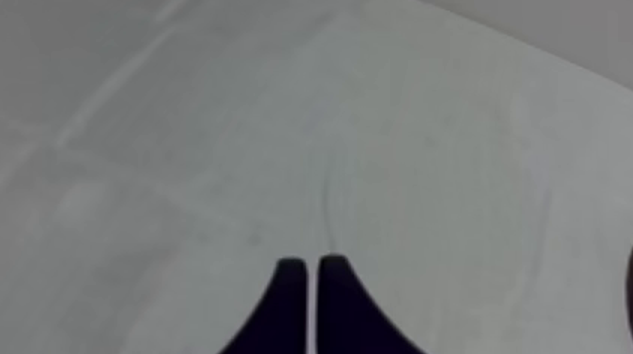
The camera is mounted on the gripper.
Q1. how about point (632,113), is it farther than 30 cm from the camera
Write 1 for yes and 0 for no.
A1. 1

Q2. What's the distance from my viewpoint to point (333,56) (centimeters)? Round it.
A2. about 52 cm

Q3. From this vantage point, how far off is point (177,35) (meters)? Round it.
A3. about 0.49 m

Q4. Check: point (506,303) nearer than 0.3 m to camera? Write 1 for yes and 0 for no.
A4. 0

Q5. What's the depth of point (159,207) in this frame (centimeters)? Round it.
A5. about 35 cm

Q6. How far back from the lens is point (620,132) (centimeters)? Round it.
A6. about 56 cm

